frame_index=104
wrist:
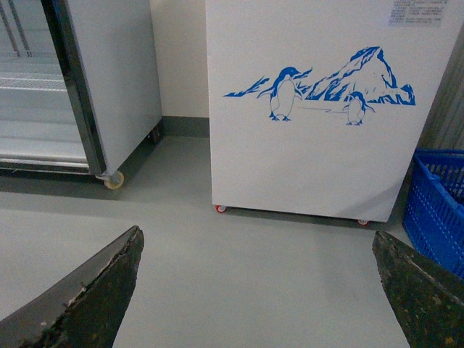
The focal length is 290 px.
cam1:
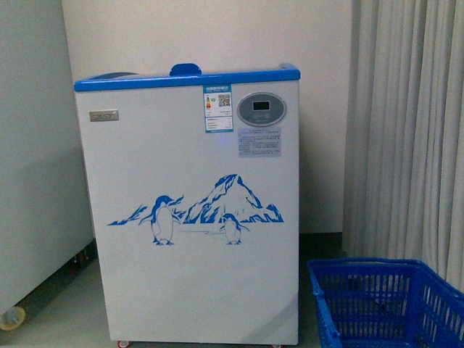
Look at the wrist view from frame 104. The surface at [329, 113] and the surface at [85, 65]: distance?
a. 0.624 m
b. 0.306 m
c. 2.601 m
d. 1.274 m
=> a. 0.624 m
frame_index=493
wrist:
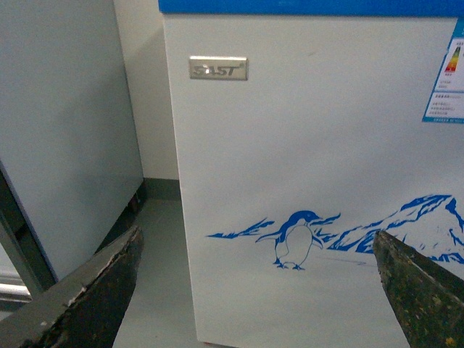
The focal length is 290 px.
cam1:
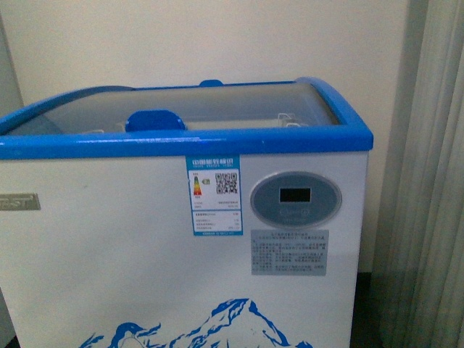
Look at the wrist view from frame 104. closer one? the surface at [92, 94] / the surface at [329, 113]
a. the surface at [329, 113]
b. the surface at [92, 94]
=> a. the surface at [329, 113]
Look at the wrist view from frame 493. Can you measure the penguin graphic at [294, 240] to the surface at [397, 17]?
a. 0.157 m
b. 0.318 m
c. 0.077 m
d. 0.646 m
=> b. 0.318 m
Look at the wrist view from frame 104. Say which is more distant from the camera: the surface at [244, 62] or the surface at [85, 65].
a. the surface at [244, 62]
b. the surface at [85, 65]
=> b. the surface at [85, 65]
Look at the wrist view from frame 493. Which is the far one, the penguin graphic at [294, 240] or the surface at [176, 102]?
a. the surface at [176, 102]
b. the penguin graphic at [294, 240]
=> b. the penguin graphic at [294, 240]
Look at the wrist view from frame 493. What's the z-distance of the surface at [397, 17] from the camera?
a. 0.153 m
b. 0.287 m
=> b. 0.287 m
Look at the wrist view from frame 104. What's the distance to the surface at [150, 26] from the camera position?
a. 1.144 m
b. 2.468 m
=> a. 1.144 m
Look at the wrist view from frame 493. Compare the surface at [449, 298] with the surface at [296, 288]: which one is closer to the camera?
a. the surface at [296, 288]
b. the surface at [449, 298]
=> b. the surface at [449, 298]
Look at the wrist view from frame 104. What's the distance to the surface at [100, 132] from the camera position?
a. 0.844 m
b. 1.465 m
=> a. 0.844 m
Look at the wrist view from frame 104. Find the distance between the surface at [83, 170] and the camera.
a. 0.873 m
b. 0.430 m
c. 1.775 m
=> a. 0.873 m
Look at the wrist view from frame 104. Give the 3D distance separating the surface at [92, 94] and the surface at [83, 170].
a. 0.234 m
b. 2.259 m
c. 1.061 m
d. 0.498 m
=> a. 0.234 m
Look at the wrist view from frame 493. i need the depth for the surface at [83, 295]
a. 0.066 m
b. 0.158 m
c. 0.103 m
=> a. 0.066 m
